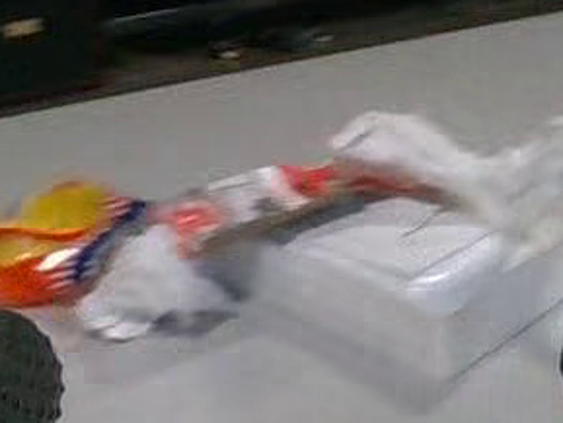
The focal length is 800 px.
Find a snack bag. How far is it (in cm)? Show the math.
Location: (41, 256)
Endpoints: (10, 218), (34, 305)
Span in pixels = √((34 - 10)² + (305 - 218)²) = 90 px
Physical span ≈ 4.5 cm
Depth = focal length · physical span / span in pixels = 800 · 4.5 / 90 = 40.0 cm
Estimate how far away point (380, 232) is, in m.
0.34
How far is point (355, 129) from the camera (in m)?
0.35
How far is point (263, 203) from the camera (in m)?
0.36
